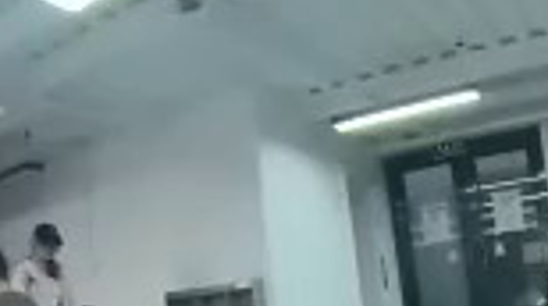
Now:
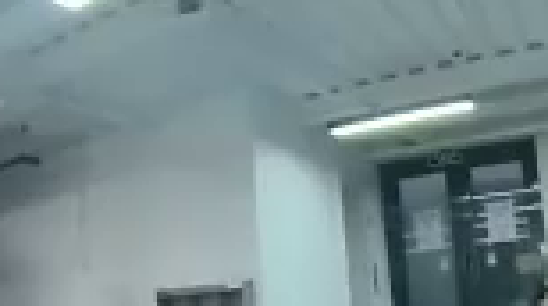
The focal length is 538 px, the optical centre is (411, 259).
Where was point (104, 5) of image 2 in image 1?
[104, 7]
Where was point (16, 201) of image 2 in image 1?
[21, 208]
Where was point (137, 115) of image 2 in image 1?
[139, 117]
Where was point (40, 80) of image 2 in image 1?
[42, 85]
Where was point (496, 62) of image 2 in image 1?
[499, 50]
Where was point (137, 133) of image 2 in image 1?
[140, 135]
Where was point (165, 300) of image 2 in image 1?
[175, 302]
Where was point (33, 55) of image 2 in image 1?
[34, 60]
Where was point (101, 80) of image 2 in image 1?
[102, 83]
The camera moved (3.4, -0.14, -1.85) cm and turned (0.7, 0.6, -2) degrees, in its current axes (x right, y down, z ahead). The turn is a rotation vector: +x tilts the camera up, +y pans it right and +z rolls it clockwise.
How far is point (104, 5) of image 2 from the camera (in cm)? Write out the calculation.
Same point in image 1: (104, 7)
Lens distortion: too large to triangulate
Depth by eye ≈ 263.1 cm
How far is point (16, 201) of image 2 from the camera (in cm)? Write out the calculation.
Same point in image 1: (21, 208)
Lens distortion: too large to triangulate
Depth by eye ≈ 451.5 cm
